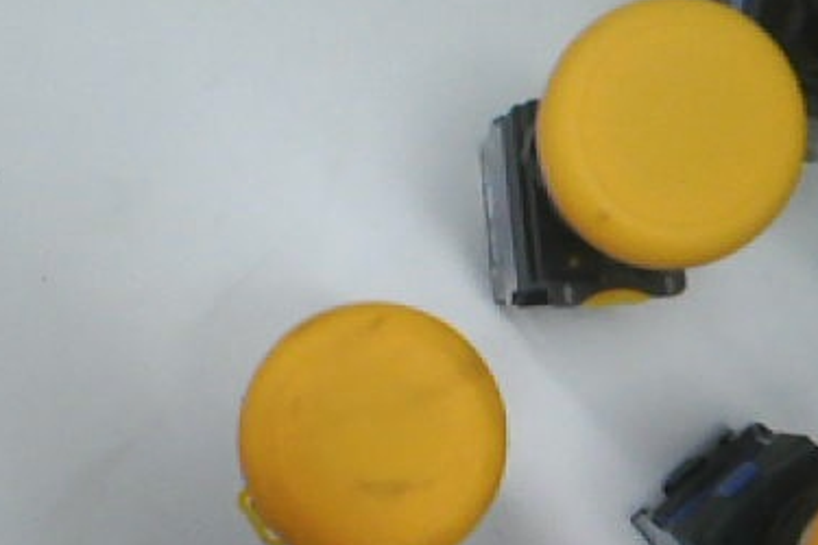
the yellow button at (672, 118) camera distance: 6 inches.
